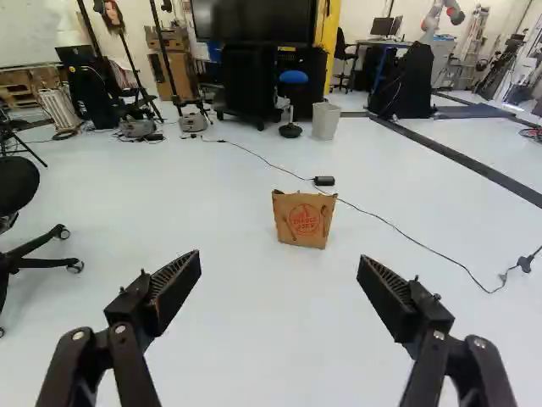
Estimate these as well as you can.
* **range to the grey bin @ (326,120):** 2.43 m.
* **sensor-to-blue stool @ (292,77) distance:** 2.06 m.
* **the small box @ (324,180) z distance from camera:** 1.79 m.
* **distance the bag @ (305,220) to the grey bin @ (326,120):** 1.73 m.
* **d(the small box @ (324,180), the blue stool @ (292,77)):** 1.15 m.
